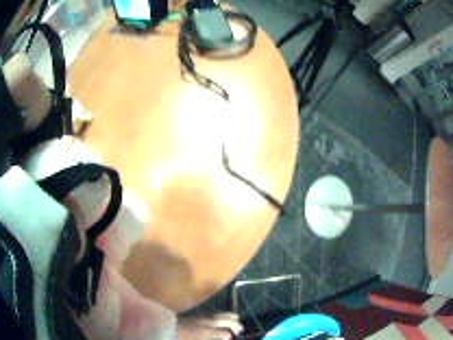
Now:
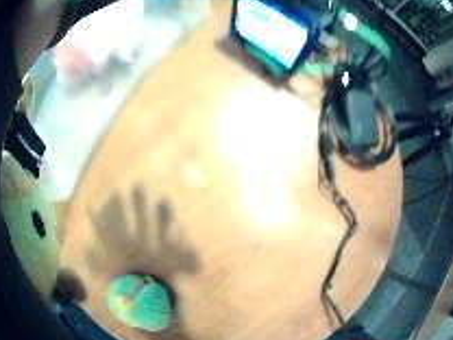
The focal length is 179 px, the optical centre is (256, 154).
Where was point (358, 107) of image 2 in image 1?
[205, 18]
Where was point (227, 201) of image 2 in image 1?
[115, 105]
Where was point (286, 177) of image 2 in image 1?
[154, 78]
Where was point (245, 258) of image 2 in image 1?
[130, 141]
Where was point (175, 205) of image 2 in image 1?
[86, 121]
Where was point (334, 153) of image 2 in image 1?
[191, 54]
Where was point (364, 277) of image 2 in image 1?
[273, 151]
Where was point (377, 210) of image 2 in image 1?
[256, 84]
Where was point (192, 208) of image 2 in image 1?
[95, 117]
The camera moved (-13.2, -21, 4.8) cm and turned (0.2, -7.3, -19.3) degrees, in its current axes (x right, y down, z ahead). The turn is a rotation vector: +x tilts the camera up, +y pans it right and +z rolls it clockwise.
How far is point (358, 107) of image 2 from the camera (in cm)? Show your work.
Same point in image 1: (205, 18)
Lens distortion: too large to triangulate
Estimated depth: about 24.3 cm
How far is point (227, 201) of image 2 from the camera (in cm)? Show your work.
Same point in image 1: (115, 105)
Lens distortion: too large to triangulate
Estimated depth: about 21.3 cm
